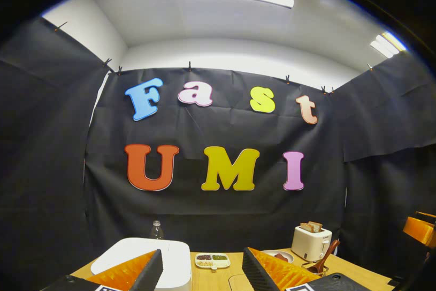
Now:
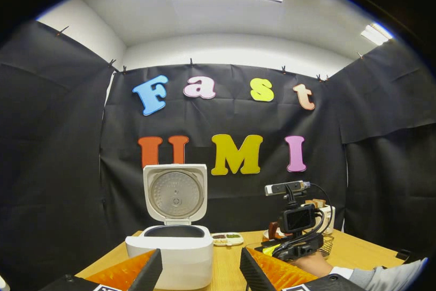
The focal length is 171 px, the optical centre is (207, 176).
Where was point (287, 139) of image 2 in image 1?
[285, 154]
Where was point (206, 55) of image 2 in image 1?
[207, 59]
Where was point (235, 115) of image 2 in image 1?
[231, 126]
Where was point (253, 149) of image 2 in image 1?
[249, 164]
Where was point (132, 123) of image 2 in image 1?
[121, 128]
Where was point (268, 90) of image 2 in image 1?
[269, 101]
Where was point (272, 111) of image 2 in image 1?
[272, 123]
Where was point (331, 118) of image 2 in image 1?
[334, 133]
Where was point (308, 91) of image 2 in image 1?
[311, 104]
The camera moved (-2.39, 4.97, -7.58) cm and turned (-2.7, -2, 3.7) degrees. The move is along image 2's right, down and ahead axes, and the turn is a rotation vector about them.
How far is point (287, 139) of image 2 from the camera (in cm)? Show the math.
Same point in image 1: (285, 154)
Lens distortion: too large to triangulate
Depth ~ 101.8 cm
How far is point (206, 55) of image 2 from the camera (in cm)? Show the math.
Same point in image 1: (207, 59)
Lens distortion: too large to triangulate
Depth ~ 106.5 cm
